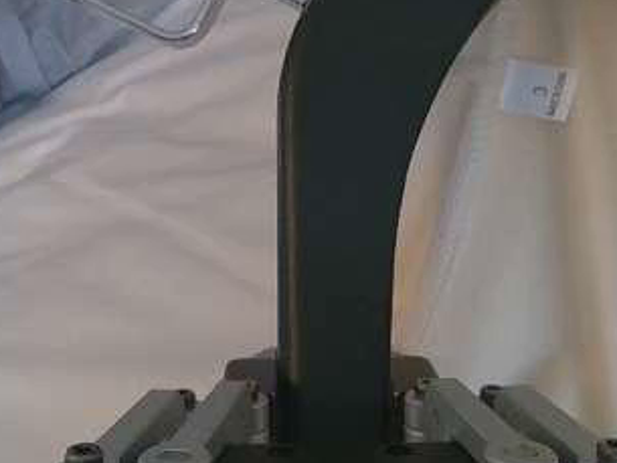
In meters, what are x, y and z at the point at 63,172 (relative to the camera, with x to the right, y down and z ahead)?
(-0.166, -0.040, 0.535)

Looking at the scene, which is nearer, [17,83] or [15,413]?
[15,413]

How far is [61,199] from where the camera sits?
0.503 meters

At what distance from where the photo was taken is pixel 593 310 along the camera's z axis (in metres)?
0.234

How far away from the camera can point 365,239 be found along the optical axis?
20.2 cm

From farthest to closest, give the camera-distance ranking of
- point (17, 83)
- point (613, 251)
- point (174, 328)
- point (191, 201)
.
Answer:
point (17, 83)
point (191, 201)
point (174, 328)
point (613, 251)

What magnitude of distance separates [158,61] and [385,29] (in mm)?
444

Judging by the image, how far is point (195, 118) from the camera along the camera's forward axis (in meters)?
0.518

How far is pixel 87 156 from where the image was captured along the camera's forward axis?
1.768 feet

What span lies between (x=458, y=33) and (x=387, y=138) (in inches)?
1.37

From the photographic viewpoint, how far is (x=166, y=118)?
1.777 ft

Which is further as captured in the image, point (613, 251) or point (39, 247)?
point (39, 247)

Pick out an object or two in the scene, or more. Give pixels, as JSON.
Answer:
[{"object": "hanger", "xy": [359, 100]}]

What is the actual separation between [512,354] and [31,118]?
538 mm

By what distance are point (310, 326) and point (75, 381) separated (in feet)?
0.621

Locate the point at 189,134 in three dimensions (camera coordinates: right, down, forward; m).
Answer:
(-0.076, -0.062, 0.503)

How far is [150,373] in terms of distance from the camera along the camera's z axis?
33.2cm

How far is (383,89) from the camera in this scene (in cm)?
20.5
